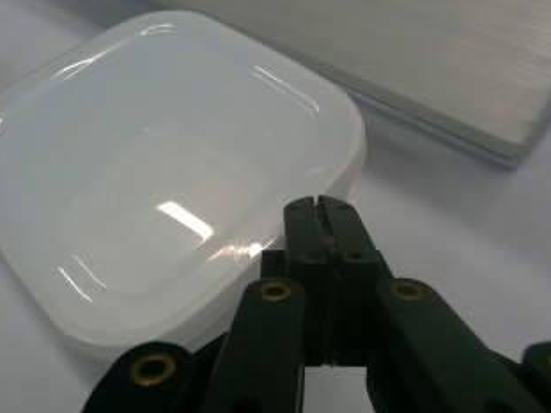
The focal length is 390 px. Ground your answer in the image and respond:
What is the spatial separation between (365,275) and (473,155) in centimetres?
14.5

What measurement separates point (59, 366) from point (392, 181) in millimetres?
166

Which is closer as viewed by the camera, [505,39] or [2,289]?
[2,289]

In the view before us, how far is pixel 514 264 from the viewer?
0.159 m

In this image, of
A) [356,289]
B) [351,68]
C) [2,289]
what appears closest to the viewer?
[356,289]

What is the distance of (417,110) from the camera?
0.196 meters

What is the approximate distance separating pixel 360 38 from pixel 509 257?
0.146 meters

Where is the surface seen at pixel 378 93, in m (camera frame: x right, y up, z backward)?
(0.055, 0.061, -0.205)

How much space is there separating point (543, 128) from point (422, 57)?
0.072m

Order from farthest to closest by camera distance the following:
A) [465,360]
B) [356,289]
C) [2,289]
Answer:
[2,289]
[356,289]
[465,360]

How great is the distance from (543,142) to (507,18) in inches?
3.35

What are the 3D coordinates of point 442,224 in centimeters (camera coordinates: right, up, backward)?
(7.6, -0.8, -17.3)

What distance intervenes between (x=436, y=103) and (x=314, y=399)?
5.85 inches

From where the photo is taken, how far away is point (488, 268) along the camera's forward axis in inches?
6.30

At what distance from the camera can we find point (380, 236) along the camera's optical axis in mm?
172

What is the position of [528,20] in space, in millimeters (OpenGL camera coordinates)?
(148, 109, -221)

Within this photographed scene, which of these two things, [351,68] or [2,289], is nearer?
[2,289]

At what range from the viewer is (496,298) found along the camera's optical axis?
153mm

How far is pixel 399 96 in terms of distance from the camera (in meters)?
0.198

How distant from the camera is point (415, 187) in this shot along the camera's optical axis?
0.606 ft

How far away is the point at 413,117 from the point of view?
199 millimetres

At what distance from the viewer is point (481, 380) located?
4.9cm

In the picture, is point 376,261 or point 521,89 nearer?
point 376,261
